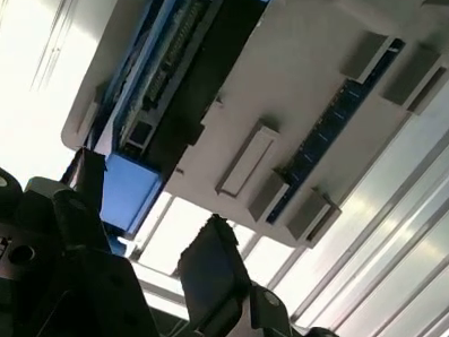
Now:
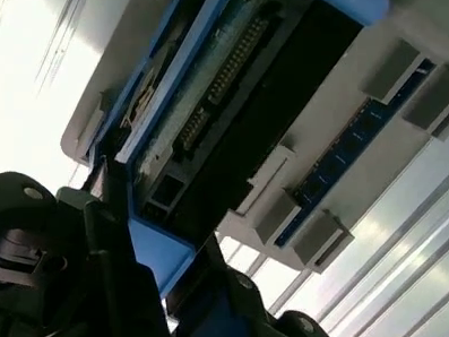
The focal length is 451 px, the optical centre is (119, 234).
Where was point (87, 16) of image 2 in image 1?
[80, 15]
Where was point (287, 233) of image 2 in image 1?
[278, 210]
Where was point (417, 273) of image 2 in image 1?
[407, 246]
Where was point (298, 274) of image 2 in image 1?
[292, 251]
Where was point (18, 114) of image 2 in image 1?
[20, 110]
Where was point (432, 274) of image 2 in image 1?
[421, 247]
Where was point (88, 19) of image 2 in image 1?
[81, 18]
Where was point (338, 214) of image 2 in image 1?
[327, 191]
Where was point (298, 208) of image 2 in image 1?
[286, 186]
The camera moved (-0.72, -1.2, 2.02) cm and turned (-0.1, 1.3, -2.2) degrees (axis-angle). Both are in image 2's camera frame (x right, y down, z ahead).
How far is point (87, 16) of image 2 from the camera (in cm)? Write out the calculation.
Same point in image 1: (80, 15)
Lens distortion: small
Corrected for the turn = (80, 15) rotated by (0.1, -1.3, 2.2) degrees = (78, 12)
Parallax in x = 78 - 87 = -9 px, too small to triangulate
Depth: about 25.9 cm
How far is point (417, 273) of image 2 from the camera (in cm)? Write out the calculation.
Same point in image 1: (407, 246)
Lens distortion: small
Corrected for the turn = (407, 246) rotated by (0.1, -1.3, 2.2) degrees = (392, 256)
Parallax in x = 392 - 417 = -25 px
Pixels from centre = 392 - 119 = 273 px
Depth = (focal length * move right - pixels from centre * move ahead) / parallax = (451 * (-0.72) - 273 * 2.02) / (-25) = (-324.72 - 551.46) / (-25) = -876.18 / (-25) = 35.0 cm
